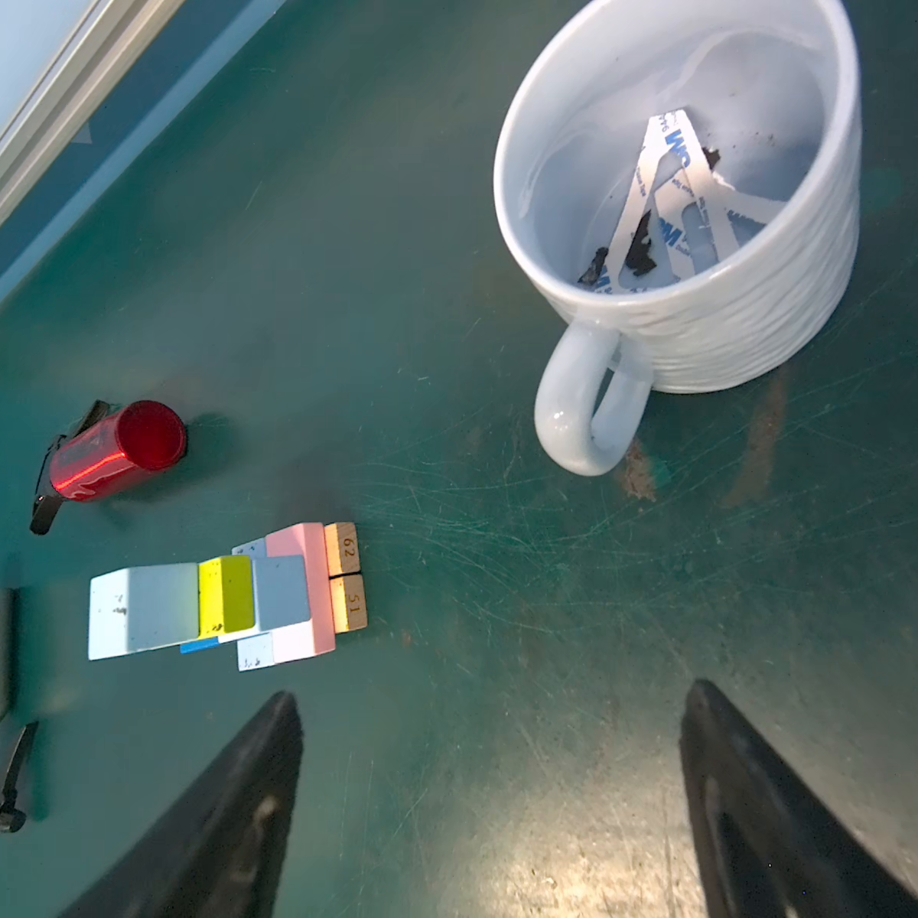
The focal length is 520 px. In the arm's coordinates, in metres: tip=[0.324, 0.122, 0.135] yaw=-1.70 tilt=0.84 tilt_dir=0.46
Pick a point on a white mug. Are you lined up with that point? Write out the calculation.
White mug: pixel (691, 239)
Going straight down, the gripper lands at: (643, 619)
Gap right in the image ≈ 0.030 m
Gap up in the image ≈ 0.134 m
Image right, in the arm's axes = (cos(yaw), sin(yaw)) = (cos(-1.70), sin(-1.70)) = (-0.129, -0.992)
Image up, in the arm's axes = (-sin(yaw), cos(yaw)) = (0.992, -0.129)
Move = gap right × image right + gap up × image up = 0.030 × (-0.129, -0.992) + 0.134 × (0.992, -0.129) = (0.129, -0.047) m
Goal = tip + move = (0.324, 0.122) + (0.129, -0.047) = (0.453, 0.075) m
Length of the move = √(0.129² + (-0.047)²) = 0.137 m
Lined up (within 0.02 m)? 0.137 ≥ 0.02, so no
